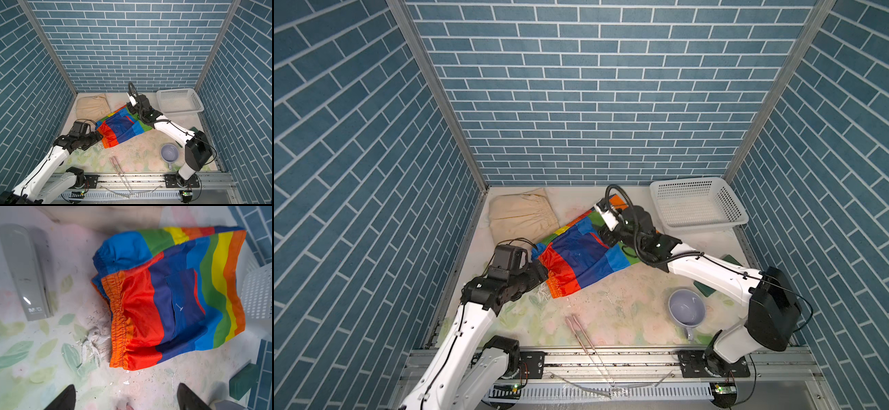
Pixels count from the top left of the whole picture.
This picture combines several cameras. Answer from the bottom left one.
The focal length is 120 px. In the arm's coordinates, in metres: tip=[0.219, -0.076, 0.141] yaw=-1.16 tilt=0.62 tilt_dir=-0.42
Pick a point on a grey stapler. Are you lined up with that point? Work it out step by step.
Grey stapler: at (25, 273)
Where the gripper would land if it went straight down: (89, 346)
Error right in the image: about -0.078 m
Error up in the image: about 0.099 m
Image right, in the arm's axes = (cos(yaw), sin(yaw)) = (cos(-1.16), sin(-1.16)) = (0.399, -0.917)
Image up, in the arm's axes = (-sin(yaw), cos(yaw)) = (0.917, 0.399)
Move = error right * image right + error up * image up = -0.078 * (0.399, -0.917) + 0.099 * (0.917, 0.399) = (0.060, 0.111) m
Goal = tip + move = (0.219, -0.076) + (0.060, 0.111) = (0.279, 0.035) m
Distance to move = sqrt(0.060^2 + 0.111^2) = 0.126 m
Lined up (within 0.02 m)? 0.126 >= 0.02, so no
